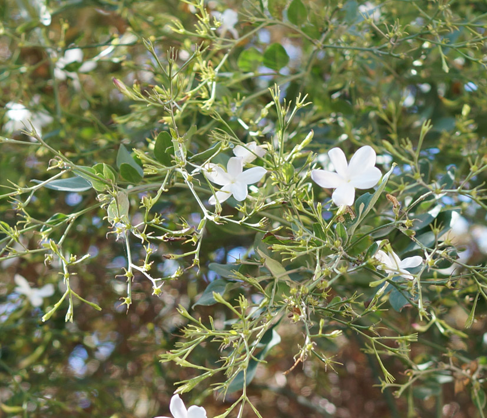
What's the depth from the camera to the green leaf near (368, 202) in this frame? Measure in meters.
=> About 0.335 m.
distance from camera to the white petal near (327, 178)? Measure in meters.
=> About 0.327 m.
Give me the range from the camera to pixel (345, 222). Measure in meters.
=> About 0.337 m.
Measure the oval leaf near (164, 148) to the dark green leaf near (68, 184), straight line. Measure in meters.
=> About 0.052 m.
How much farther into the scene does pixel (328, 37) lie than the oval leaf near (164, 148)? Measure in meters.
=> About 0.084 m.
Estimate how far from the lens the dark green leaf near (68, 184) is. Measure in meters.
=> About 0.360 m.
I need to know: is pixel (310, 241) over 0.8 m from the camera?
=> No.
